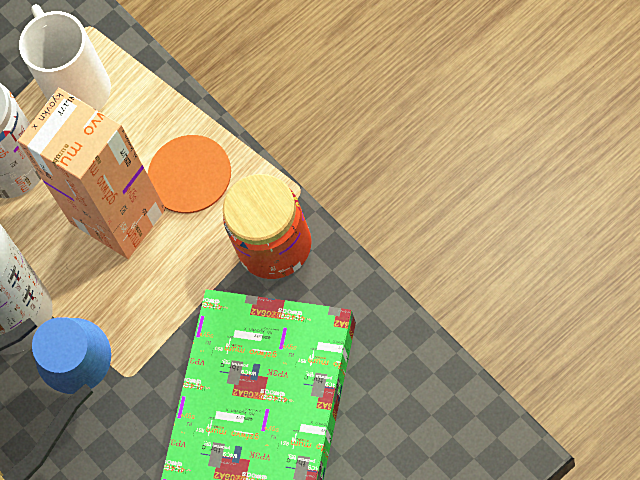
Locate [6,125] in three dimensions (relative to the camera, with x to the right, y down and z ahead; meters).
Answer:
(-0.305, -0.111, 2.070)

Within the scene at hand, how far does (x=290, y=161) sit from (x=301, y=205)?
1068 millimetres

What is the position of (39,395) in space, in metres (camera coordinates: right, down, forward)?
(-0.276, 0.153, 2.095)

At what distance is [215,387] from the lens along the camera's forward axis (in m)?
2.034

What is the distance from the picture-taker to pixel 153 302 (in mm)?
2116

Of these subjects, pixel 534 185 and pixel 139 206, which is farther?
pixel 534 185

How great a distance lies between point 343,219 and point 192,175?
100.5 centimetres

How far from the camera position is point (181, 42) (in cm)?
330.4

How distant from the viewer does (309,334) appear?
6.698ft

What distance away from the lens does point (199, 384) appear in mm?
2038

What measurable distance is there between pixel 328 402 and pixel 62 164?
13.19 inches

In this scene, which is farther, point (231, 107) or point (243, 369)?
point (231, 107)

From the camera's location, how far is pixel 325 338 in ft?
6.685

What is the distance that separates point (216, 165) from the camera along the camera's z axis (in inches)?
85.01

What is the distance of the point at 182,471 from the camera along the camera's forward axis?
2007 mm

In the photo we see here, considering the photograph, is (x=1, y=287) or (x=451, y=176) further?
(x=451, y=176)

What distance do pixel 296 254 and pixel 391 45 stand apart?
122.3 centimetres
